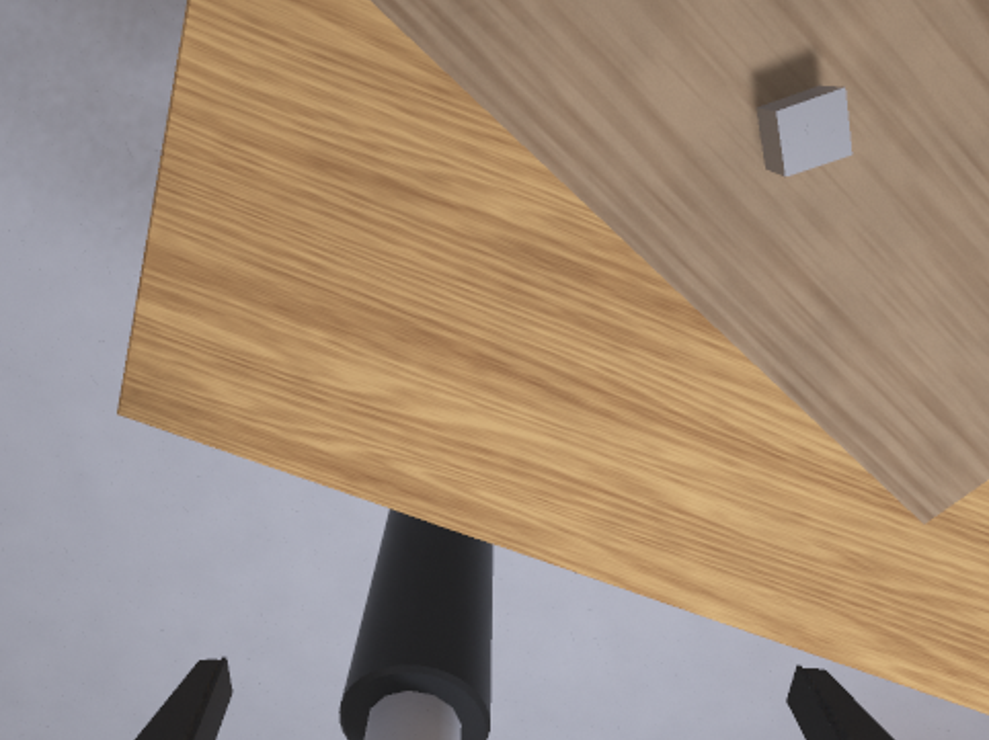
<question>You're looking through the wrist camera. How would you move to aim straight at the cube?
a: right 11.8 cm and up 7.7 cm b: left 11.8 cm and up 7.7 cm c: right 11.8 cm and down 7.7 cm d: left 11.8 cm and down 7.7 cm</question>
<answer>a</answer>
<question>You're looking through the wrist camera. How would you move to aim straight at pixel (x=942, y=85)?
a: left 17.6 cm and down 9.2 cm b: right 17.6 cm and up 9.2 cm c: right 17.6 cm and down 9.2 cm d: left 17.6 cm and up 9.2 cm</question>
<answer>b</answer>
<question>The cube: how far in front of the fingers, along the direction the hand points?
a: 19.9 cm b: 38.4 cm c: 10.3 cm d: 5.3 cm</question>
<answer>a</answer>
